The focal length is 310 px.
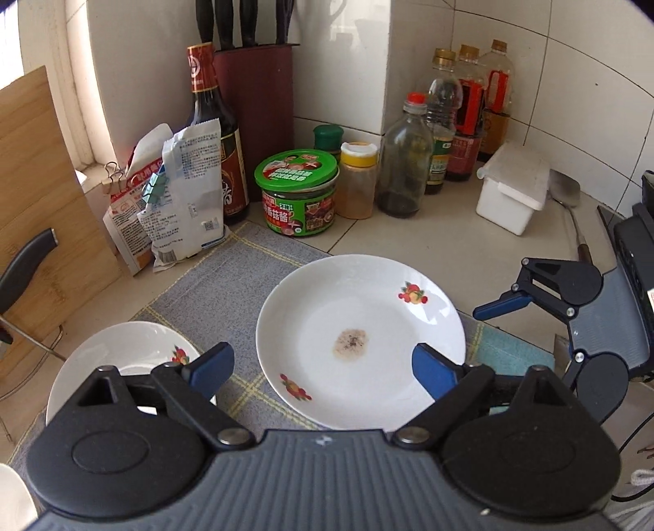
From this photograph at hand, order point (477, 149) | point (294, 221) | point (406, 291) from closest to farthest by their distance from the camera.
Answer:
point (406, 291) → point (294, 221) → point (477, 149)

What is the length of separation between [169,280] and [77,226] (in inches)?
5.22

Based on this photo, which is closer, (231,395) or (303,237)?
(231,395)

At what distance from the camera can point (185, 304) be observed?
0.303 m

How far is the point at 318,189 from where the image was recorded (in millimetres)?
334

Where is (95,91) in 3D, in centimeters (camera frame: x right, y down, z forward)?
(-28.0, -22.3, 24.1)

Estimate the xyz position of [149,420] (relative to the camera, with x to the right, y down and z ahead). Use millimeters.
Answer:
(-41, 35, 57)

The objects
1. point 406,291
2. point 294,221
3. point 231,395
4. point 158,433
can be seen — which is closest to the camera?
point 158,433

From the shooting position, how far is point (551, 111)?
19.35 inches

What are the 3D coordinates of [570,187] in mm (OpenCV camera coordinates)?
(547, -191, 488)

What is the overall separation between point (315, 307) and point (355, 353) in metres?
0.063

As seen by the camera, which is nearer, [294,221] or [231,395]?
[231,395]

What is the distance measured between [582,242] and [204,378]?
1.786 feet

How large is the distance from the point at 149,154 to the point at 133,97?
87 millimetres

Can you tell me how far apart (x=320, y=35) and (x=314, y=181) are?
0.722 ft

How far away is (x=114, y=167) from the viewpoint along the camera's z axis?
0.311 m

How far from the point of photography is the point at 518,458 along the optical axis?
0.044 m

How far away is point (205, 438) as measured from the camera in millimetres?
59

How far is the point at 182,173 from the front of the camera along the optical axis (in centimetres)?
29.7

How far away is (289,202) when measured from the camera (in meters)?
0.341

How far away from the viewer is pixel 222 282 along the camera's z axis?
1.064 feet

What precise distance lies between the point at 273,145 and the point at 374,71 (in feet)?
0.567

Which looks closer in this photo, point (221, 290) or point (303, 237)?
point (221, 290)
